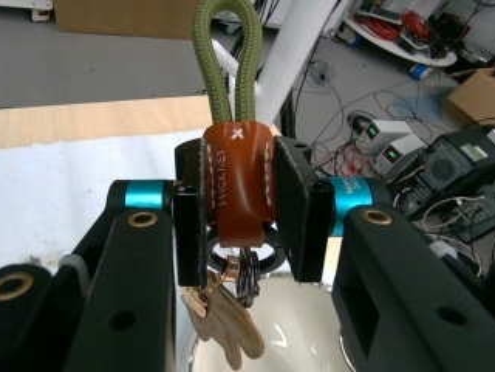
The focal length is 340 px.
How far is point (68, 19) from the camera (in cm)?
162.3
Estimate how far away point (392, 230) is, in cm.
6.9
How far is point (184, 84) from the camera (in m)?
1.655
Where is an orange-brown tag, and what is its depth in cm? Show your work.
Position in the image: (238, 140)
Endpoints: (238, 123), (241, 245)
Size in pixels = sqrt((241 - 238)^2 + (245 - 123)^2) = 122 px
Physical size ≈ 4.0 cm
Depth = focal length * physical size / size in pixels = 340 * 4.0 / 122 = 11.1 cm
